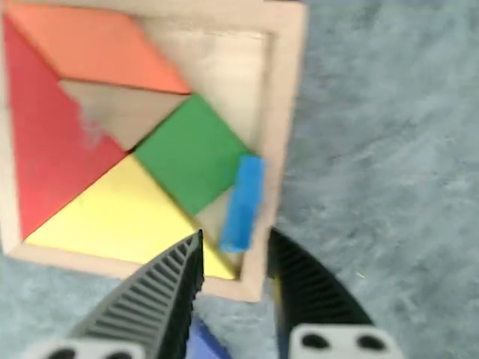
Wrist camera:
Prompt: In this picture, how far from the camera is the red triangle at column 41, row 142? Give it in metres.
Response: 0.146 metres

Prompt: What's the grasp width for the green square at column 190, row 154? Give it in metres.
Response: 0.038 metres

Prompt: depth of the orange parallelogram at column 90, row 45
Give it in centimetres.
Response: 12.7 centimetres

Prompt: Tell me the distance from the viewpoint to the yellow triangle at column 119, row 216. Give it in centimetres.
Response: 15.2 centimetres

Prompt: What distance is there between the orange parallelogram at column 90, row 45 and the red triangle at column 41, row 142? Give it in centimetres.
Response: 4.8 centimetres

